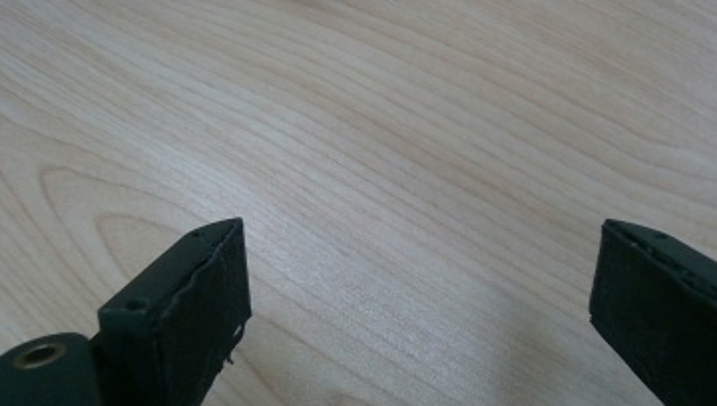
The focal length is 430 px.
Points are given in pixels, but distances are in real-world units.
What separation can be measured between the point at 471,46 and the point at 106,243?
14.3 cm

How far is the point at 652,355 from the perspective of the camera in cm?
7.3

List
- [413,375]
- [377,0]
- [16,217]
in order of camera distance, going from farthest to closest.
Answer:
[377,0]
[16,217]
[413,375]

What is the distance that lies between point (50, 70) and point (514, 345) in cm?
18.5

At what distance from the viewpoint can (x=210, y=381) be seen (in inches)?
3.04

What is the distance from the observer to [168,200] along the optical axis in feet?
0.45

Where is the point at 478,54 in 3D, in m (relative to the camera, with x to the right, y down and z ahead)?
(0.046, -0.057, 0.164)

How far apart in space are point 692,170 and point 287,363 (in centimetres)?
14.3

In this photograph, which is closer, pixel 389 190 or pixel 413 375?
pixel 413 375

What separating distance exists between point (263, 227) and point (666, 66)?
6.31 inches

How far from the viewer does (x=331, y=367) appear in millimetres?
114

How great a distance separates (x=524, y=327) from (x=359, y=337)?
0.150 ft

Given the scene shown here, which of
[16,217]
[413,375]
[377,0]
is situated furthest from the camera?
[377,0]

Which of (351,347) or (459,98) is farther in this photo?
(459,98)

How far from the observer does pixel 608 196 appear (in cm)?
13.5

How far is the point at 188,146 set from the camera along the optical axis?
147 mm

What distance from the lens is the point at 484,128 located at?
0.15m

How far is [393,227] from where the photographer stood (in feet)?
0.43

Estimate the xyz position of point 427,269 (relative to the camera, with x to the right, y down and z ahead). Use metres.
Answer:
(0.020, 0.020, 0.125)

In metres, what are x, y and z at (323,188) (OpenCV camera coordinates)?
(-0.011, -0.005, 0.139)

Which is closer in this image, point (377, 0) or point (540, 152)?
point (540, 152)

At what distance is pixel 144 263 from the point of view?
12.9cm
